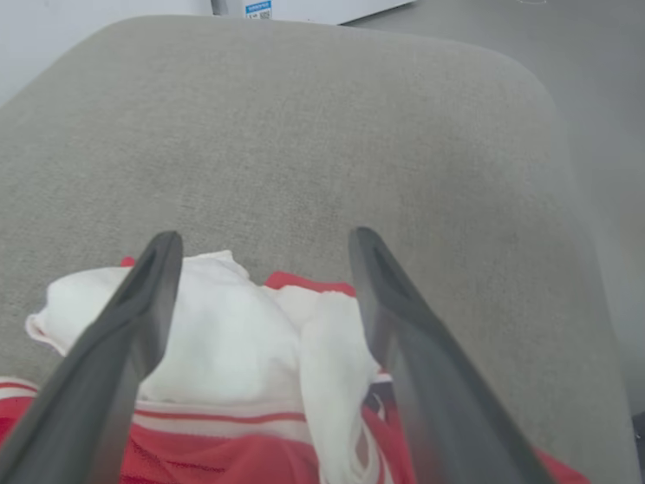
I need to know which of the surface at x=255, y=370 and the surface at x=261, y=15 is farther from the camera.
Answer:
The surface at x=261, y=15 is further.
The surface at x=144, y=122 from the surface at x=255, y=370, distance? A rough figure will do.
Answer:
approx 27 cm
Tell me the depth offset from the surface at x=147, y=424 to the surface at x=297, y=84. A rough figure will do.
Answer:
Looks like 23 cm.
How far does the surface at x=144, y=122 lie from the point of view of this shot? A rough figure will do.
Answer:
The surface at x=144, y=122 sits about 33 cm away.
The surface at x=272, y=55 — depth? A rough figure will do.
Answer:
Maybe 42 cm.
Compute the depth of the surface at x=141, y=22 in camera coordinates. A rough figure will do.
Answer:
About 49 cm from the camera.
